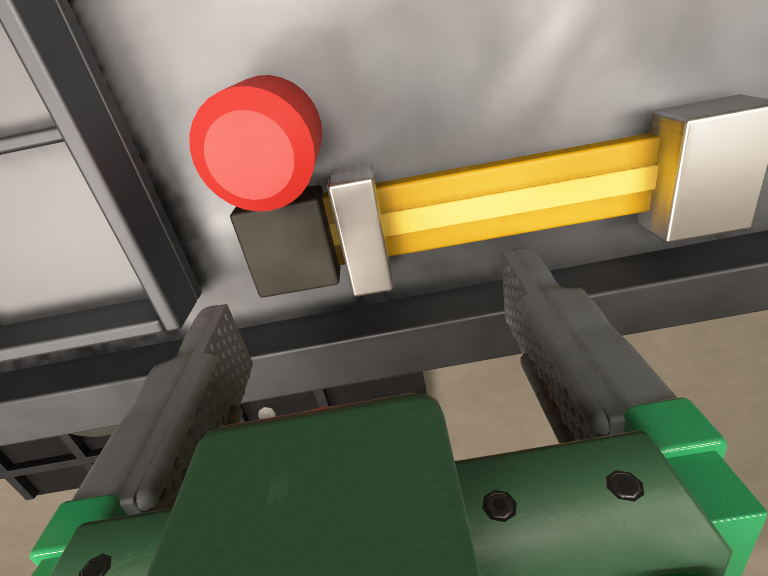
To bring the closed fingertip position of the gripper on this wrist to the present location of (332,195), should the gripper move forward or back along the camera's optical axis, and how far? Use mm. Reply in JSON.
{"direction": "forward", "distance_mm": 27}

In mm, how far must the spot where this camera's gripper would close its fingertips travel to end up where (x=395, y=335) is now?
63

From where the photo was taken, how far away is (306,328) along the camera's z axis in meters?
0.233

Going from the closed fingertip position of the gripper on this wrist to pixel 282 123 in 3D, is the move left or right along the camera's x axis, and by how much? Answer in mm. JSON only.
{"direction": "left", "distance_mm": 29}

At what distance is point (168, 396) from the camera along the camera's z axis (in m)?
0.114

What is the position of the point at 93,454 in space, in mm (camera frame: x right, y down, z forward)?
(-906, 519, 1378)

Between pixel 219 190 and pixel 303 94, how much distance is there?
0.055 meters

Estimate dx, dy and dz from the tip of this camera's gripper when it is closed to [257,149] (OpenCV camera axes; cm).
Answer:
(-3.9, -5.6, -0.5)

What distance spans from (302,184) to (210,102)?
40 mm

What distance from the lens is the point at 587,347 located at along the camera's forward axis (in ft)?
0.329

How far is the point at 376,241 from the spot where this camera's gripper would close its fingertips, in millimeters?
48

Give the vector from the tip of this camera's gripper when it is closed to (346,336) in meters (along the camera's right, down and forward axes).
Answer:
(-0.014, 0.016, 0.062)

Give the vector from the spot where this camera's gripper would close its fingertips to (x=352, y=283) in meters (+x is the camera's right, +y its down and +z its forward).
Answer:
(-0.010, -0.010, 0.049)

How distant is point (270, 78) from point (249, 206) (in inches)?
2.10

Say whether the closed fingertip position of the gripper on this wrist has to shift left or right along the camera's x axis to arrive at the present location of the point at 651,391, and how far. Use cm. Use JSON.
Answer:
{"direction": "right", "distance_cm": 5.8}

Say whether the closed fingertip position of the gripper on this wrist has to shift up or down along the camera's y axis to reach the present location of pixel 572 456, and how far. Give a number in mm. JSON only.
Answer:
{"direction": "down", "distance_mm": 18}

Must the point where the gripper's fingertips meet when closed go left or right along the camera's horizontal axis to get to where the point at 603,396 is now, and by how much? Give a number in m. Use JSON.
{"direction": "right", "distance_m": 0.049}

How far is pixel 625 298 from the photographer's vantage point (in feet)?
0.703

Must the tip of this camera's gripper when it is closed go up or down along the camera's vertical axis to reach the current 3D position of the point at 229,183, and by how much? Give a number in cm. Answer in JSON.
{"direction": "up", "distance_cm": 4.5}

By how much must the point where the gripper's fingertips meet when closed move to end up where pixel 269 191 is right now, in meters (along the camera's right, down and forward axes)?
(-0.037, -0.043, 0.002)
